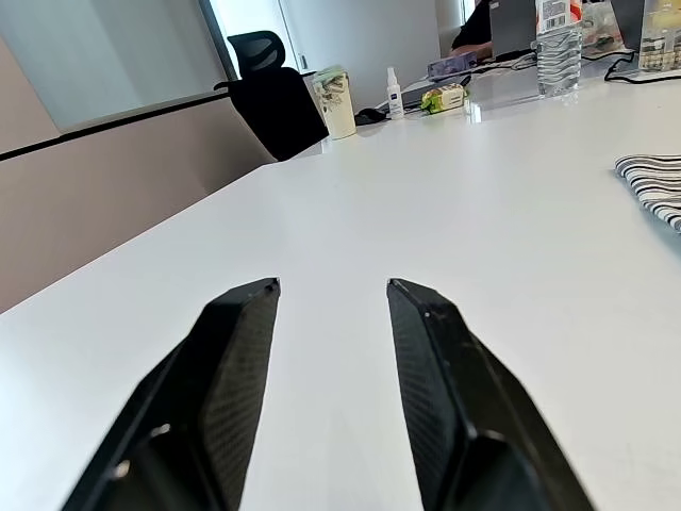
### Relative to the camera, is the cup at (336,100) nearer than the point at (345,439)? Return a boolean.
False

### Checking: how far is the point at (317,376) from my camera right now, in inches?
7.2 in from the camera.

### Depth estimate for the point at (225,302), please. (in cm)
7.3 cm or so.

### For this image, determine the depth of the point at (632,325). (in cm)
About 15.3 cm.

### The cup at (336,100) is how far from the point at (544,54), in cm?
~43.1 cm

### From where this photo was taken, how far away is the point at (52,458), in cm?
Estimated at 19.4 cm.

